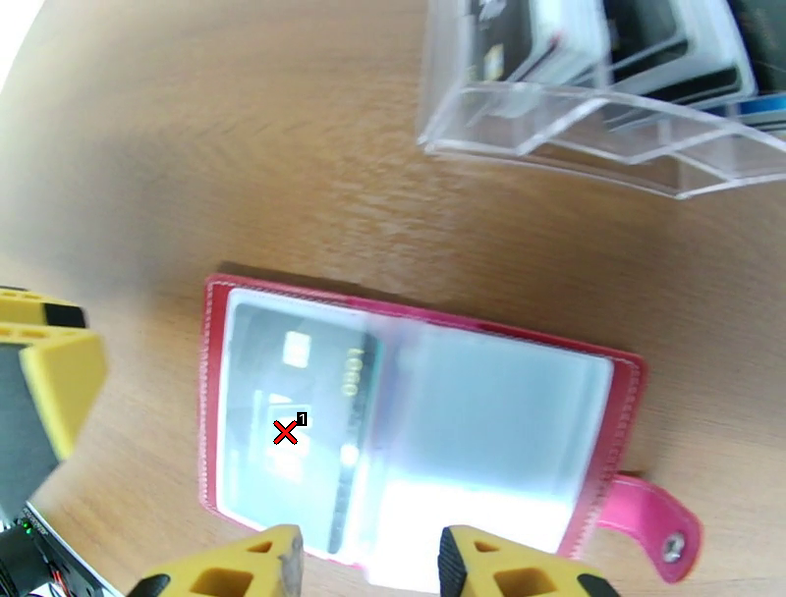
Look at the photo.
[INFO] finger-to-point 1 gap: 7.0 cm
